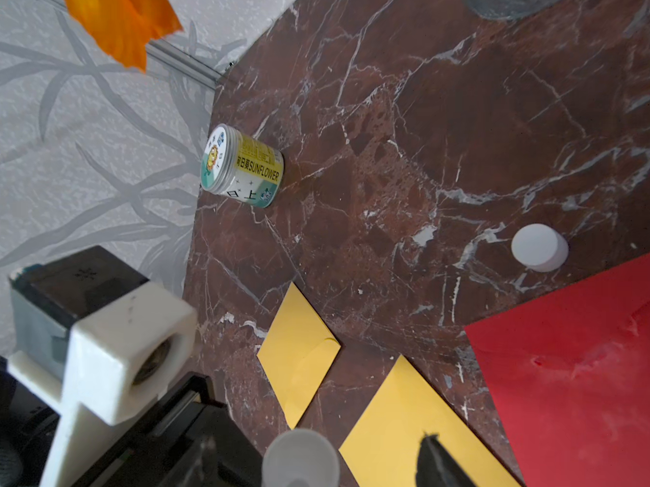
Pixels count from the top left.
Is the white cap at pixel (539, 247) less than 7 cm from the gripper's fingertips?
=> No
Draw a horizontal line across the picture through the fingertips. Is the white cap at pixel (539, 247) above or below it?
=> Above
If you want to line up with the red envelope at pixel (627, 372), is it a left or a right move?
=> Right
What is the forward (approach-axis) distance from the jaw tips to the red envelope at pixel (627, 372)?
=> 6.3 cm
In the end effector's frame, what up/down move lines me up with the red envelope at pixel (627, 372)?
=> Down by 3.2 cm
